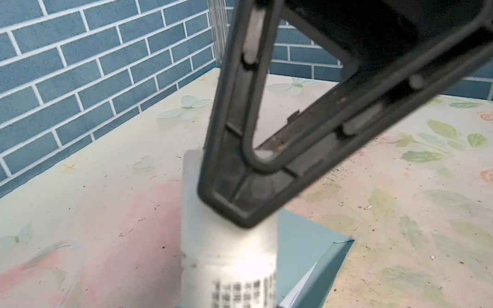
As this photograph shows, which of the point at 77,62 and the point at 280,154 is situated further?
the point at 77,62

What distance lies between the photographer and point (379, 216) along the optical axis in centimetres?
37.4

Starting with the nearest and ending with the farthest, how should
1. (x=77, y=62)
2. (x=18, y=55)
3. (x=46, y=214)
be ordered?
(x=46, y=214) < (x=18, y=55) < (x=77, y=62)

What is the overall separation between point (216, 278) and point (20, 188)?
55.0 cm

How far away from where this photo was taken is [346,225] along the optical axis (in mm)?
366

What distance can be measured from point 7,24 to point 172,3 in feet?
1.138

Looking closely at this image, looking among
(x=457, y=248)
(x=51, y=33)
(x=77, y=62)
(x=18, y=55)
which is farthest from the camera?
(x=77, y=62)

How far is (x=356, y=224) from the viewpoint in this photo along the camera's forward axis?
1.197 ft

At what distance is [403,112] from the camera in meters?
0.068

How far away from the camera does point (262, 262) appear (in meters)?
0.078

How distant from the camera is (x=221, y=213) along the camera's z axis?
69 millimetres

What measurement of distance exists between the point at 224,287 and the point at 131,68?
65.0 cm

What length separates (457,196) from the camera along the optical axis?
0.385 meters

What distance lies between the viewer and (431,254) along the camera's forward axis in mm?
328

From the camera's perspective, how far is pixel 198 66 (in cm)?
81.9

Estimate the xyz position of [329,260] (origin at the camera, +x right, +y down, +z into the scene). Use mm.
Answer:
(84, 102, 332)

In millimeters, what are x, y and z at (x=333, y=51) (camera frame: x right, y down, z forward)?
(30, -33, 109)

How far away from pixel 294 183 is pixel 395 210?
0.352m

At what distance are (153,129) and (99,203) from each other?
0.191 m

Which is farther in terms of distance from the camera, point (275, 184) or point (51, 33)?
point (51, 33)

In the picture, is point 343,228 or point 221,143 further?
point 343,228

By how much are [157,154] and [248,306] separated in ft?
1.554

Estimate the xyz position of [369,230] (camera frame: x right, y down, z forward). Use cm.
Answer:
(13.5, 7.9, 35.9)
